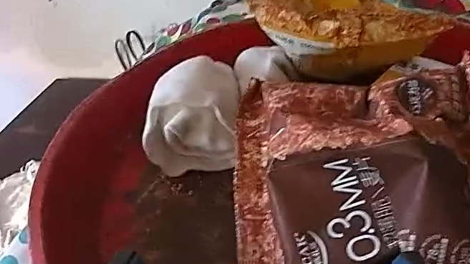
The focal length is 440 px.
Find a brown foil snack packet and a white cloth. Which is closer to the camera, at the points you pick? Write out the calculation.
Brown foil snack packet: at (344, 183), depth ≈ 17.5 cm
White cloth: at (189, 130), depth ≈ 23.8 cm
Depths: 17.5 < 23.8
Answer: brown foil snack packet
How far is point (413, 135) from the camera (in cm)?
16.4
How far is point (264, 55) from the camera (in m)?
0.270
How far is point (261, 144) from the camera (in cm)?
21.5
